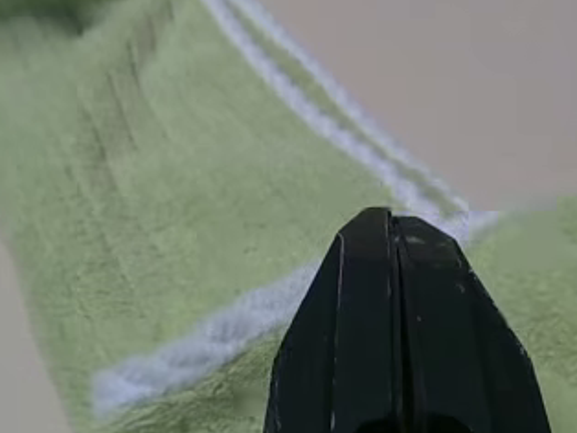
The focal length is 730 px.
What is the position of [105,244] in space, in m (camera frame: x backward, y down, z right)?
(-0.197, 0.008, -0.049)

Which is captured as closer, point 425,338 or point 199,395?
point 425,338

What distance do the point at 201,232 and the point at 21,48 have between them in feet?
0.40

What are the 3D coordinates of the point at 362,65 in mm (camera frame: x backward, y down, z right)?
(-255, -54, 27)

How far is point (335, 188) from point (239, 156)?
31 millimetres

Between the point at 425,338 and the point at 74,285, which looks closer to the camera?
the point at 425,338

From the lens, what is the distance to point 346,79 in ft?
0.81

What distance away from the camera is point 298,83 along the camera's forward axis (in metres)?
0.24

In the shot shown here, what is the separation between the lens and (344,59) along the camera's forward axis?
0.26 metres

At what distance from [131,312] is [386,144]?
92 millimetres

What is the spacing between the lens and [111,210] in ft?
0.67

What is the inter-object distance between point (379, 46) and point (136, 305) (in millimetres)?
137

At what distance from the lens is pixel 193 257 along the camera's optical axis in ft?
0.61

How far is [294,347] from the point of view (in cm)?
9.3

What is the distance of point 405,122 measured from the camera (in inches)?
9.14

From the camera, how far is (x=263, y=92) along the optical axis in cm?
23.9

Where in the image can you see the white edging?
[193, 338]

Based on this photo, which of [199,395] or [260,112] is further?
[260,112]
